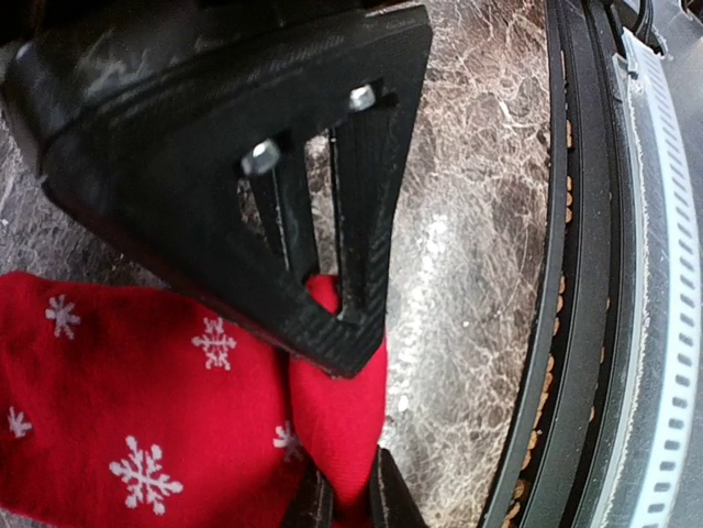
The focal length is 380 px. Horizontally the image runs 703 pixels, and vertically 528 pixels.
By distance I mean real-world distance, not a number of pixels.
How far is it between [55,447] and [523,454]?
0.507ft

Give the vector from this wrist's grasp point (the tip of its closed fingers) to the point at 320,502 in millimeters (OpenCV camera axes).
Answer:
(-7, -5, -26)

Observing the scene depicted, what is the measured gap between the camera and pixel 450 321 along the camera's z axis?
4.76 inches

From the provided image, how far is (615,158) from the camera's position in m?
0.16

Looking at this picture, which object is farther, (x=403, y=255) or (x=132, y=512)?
(x=403, y=255)

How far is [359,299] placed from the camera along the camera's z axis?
0.08 metres

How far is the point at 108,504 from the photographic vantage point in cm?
8.1

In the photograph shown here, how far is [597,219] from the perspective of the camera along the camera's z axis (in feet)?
0.48

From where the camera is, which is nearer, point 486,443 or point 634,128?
point 486,443

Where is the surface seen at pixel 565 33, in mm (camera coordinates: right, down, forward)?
(147, -153, 187)

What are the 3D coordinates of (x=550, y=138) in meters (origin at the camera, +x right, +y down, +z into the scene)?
(0.099, -0.060, 0.153)

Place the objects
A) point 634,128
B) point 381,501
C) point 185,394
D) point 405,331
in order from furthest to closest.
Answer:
point 634,128, point 405,331, point 185,394, point 381,501

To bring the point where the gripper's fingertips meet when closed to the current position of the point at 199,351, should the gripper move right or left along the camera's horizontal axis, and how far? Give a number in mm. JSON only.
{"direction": "left", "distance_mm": 43}

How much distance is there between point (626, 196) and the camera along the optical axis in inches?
6.06

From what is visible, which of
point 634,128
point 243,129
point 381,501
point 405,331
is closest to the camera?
point 243,129

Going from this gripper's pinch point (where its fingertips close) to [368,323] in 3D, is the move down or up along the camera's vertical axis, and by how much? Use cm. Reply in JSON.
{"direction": "up", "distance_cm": 3.8}

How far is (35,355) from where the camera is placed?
0.281ft

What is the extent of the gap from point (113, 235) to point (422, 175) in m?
0.12

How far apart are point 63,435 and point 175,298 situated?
5.7cm

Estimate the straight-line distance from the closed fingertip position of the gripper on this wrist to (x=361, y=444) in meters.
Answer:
0.02

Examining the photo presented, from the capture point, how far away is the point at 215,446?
0.303ft

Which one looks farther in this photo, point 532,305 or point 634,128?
point 634,128

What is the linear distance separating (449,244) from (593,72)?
0.17 metres

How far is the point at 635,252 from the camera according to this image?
0.14 metres

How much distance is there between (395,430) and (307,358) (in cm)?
5.1

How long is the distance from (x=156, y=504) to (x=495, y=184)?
6.35 inches

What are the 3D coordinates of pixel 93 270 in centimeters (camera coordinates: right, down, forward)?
(-8.1, 0.1, 10.4)
